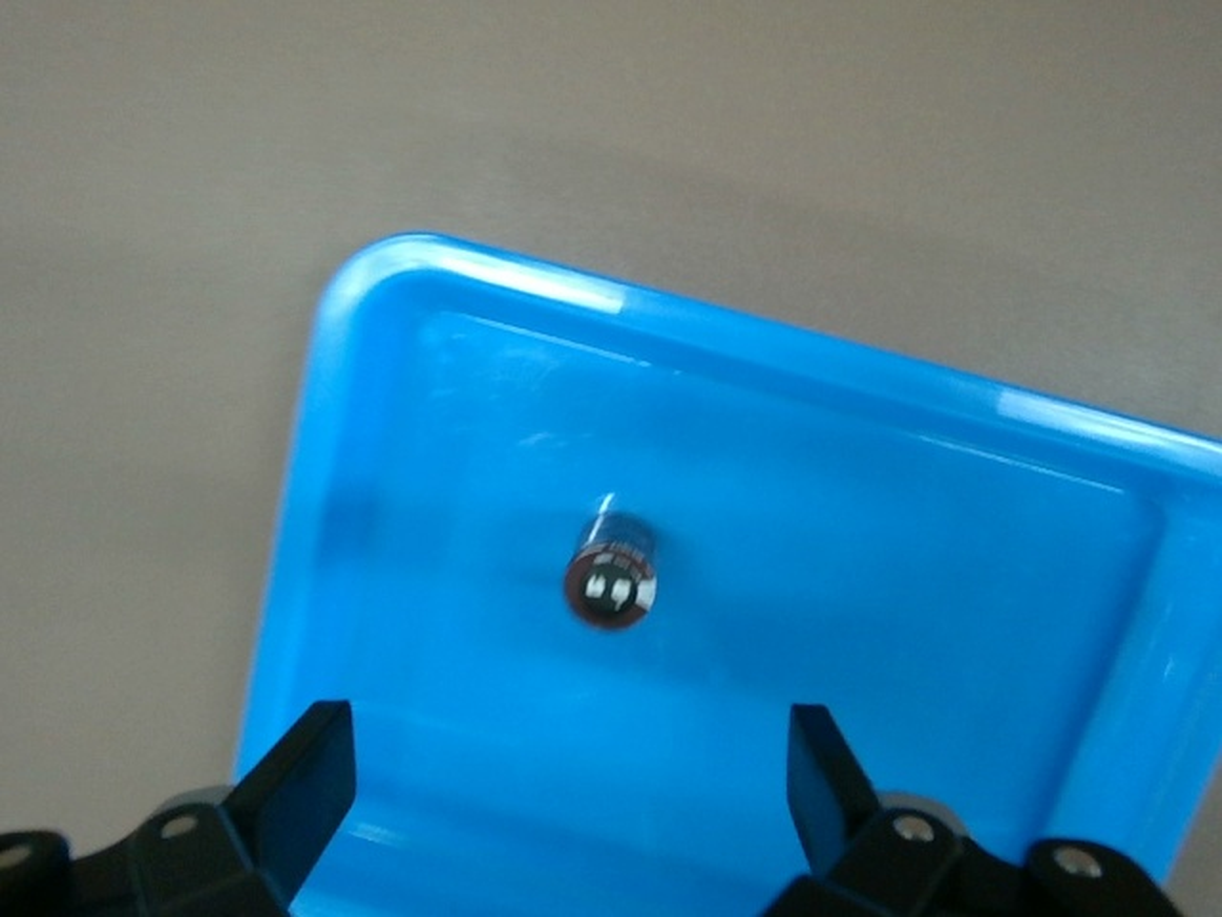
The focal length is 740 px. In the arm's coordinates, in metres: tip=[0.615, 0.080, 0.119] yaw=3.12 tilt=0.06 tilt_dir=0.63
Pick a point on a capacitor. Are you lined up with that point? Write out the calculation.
Capacitor: at (611, 574)
Spot straight below the gripper: (598, 624)
Error right in the picture ≈ 0.006 m
Error up in the picture ≈ 0.017 m
Picture right, in the arm's axes = (cos(yaw), sin(yaw)) = (cos(3.12), sin(3.12)) = (-1.000, 0.022)
Picture up, in the arm's axes = (-sin(yaw), cos(yaw)) = (-0.022, -1.000)
Move = error right × picture right + error up × picture up = 0.006 × (-1.000, 0.022) + 0.017 × (-0.022, -1.000) = (-0.006, -0.017) m
New position = tip + move = (0.615, 0.080) + (-0.006, -0.017) = (0.609, 0.063) m
Distance to move = √((-0.006)² + (-0.017)²) = 0.018 m
Lined up (within 0.02 m)? 0.018 < 0.02, so yes
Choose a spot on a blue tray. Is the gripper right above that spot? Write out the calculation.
Blue tray: at (917, 574)
Spot straight below the gripper: (598, 624)
Error right in the picture ≈ 0.119 m
Error up in the picture ≈ 0.005 m
Picture right, in the arm's axes = (cos(yaw), sin(yaw)) = (cos(3.12), sin(3.12)) = (-1.000, 0.022)
Picture up, in the arm's axes = (-sin(yaw), cos(yaw)) = (-0.022, -1.000)
Move = error right × picture right + error up × picture up = 0.119 × (-1.000, 0.022) + 0.005 × (-0.022, -1.000) = (-0.119, -0.002) m
New position = tip + move = (0.615, 0.080) + (-0.119, -0.002) = (0.496, 0.078) m
Distance to move = √((-0.119)² + (-0.002)²) = 0.119 m
Lined up (within 0.02 m)? 0.119 ≥ 0.02, so no
